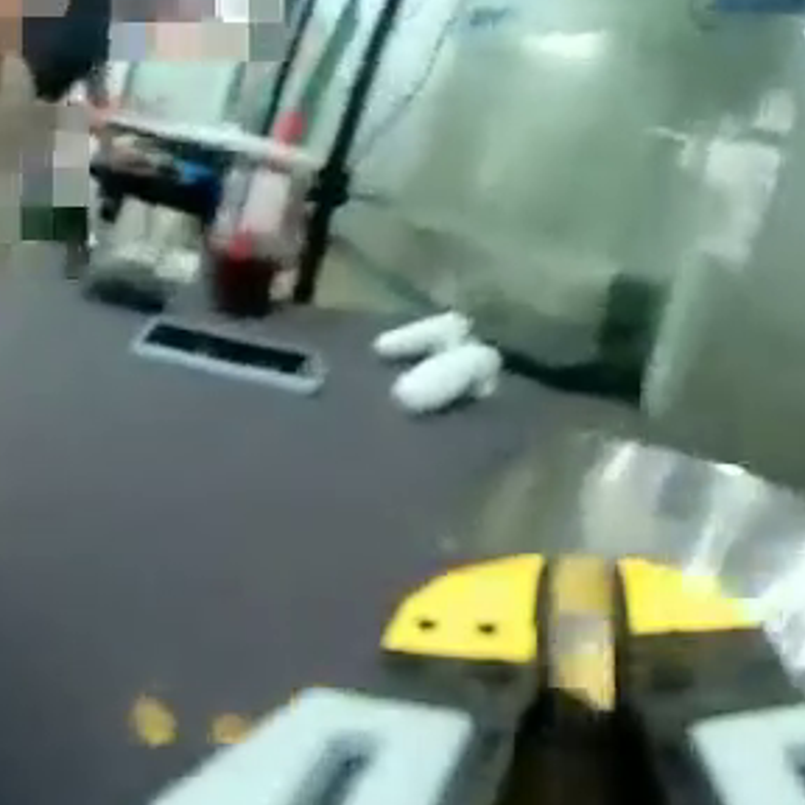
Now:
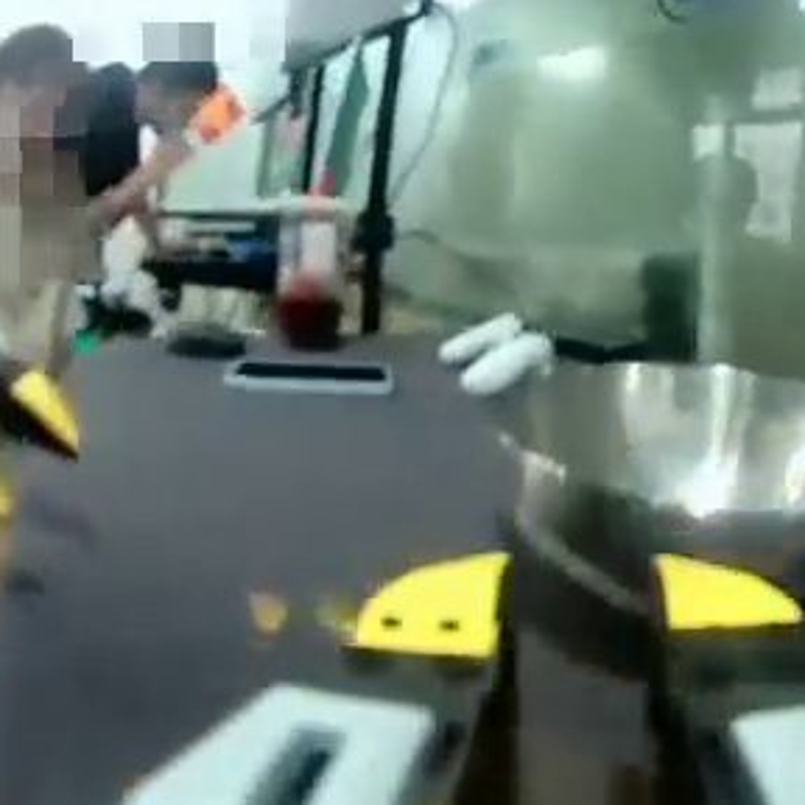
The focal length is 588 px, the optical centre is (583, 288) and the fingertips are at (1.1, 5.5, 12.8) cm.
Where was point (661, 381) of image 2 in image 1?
[650, 475]
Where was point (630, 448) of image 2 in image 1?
[591, 540]
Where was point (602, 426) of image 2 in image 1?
[576, 518]
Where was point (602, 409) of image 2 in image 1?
[579, 499]
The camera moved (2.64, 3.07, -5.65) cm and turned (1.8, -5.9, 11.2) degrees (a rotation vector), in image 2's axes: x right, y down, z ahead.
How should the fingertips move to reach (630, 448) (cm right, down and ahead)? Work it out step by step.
Match in image 1: (591, 540)
Lens distortion: too large to triangulate
Depth by eye ≈ 31.6 cm
Right of the camera ≈ 2.6 cm
Down from the camera ≈ 8.9 cm
From the fingertips = (right, down, depth) − fingertips = (2.6, 8.9, 31.6) − (1.1, 5.5, 12.8) = (1.5, 3.4, 18.8) cm
Between the fingers? no
